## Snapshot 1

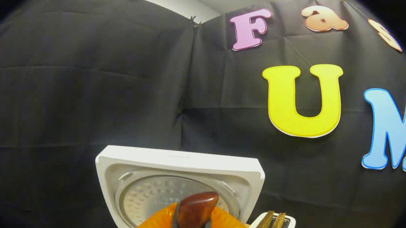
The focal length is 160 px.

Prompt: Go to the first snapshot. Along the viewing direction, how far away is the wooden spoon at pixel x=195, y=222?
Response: About 85 millimetres

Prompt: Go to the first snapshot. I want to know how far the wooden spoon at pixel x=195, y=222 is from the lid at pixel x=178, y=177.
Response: About 90 millimetres

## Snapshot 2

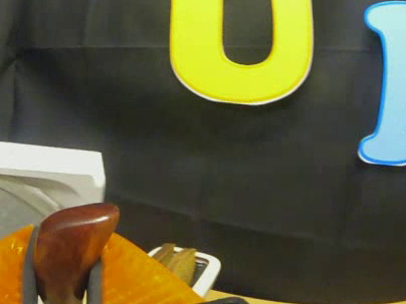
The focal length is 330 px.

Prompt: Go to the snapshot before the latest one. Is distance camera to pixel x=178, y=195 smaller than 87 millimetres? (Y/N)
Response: N

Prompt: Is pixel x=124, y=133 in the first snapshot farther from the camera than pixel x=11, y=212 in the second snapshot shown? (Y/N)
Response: Y

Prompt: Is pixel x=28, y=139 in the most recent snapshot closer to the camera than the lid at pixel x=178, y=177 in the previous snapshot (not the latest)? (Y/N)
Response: N

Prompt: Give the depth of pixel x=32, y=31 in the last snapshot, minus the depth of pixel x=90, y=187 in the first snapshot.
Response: 263 millimetres

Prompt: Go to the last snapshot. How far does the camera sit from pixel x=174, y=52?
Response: About 621 millimetres

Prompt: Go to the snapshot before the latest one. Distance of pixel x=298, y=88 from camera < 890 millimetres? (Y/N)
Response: Y

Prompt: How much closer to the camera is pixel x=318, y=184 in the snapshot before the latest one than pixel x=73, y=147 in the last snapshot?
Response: 354 millimetres

